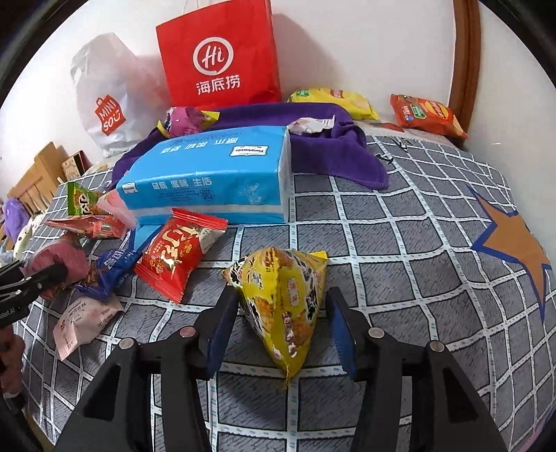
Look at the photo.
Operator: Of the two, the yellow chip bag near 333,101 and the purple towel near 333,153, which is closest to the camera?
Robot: The purple towel
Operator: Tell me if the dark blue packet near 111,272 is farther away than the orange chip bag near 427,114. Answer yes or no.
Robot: No
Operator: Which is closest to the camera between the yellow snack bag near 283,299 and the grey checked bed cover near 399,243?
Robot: The yellow snack bag
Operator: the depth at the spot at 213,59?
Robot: Approximately 28 cm
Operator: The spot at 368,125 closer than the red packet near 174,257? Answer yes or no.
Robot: No
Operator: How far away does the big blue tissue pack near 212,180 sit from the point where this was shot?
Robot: Approximately 14 cm
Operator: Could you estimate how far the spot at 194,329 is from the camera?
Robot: Approximately 8 cm
